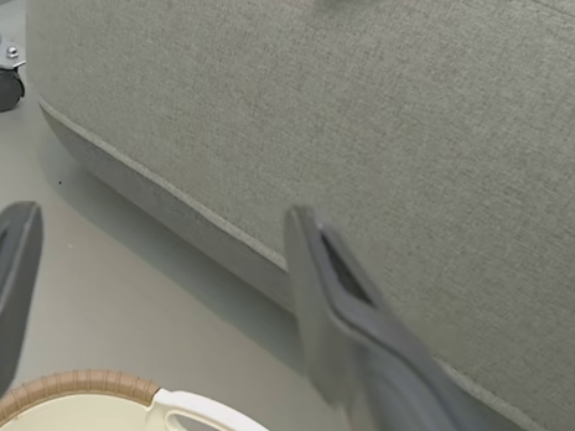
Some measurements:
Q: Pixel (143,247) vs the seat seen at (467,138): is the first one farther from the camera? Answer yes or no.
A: Yes
